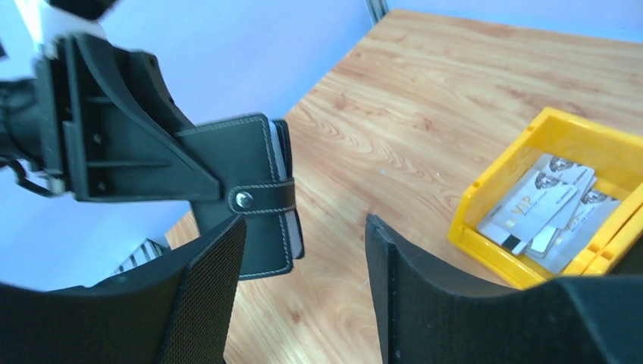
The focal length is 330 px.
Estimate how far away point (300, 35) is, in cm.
67.5
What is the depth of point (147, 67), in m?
0.231
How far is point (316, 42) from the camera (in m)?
0.706
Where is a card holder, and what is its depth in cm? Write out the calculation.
Location: (239, 144)
Edge pixels: (228, 119), (261, 276)
Apparent size = sqrt((261 - 228)^2 + (276 - 119)^2) = 160 px
Physical size ≈ 10.3 cm
Depth = focal length * physical size / apparent size = 330 * 10.3 / 160 = 21.2 cm
